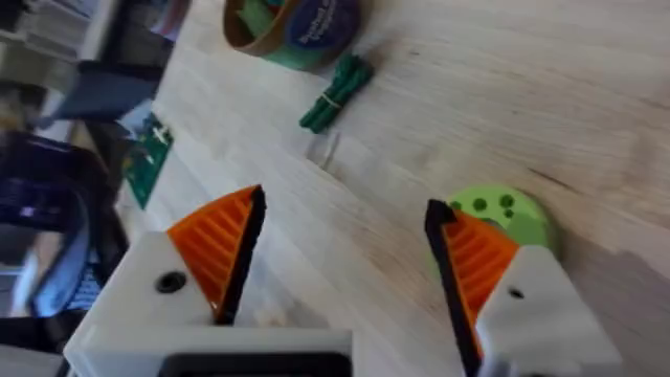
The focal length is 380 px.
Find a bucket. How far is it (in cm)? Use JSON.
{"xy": [315, 26], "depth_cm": 39.0}
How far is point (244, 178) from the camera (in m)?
0.53
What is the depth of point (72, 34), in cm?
209.1
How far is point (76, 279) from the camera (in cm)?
82.8
